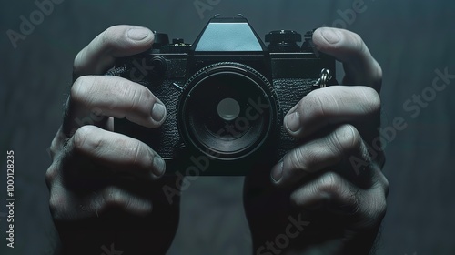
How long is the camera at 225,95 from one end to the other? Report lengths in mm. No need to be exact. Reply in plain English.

From one end to the other, the camera at 225,95 is roughly 141 millimeters.

